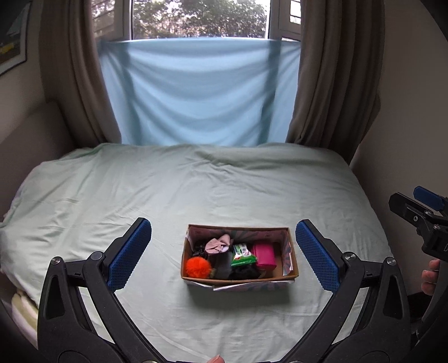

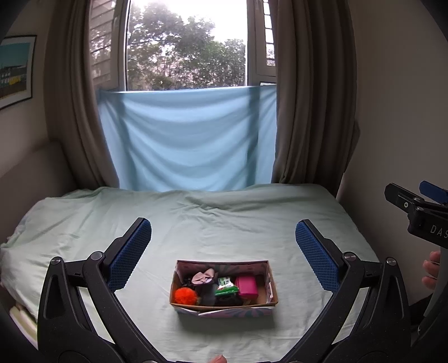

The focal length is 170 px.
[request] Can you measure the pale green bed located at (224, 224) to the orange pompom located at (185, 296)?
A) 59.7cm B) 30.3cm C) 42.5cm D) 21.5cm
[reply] C)
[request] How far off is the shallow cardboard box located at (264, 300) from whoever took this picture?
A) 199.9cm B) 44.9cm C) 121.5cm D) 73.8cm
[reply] B)
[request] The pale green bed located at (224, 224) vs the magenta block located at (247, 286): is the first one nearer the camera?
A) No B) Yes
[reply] A)
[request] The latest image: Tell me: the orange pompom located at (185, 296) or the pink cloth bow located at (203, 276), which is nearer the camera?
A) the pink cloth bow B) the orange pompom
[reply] B)
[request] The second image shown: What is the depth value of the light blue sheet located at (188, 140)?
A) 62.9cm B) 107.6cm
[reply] B)
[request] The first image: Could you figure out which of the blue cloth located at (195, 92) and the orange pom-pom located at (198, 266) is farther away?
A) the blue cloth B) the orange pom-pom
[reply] A)
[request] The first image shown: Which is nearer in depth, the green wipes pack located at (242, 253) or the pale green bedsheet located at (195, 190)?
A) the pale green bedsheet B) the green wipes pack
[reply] B)
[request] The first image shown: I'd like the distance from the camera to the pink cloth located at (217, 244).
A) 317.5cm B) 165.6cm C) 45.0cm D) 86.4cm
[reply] C)
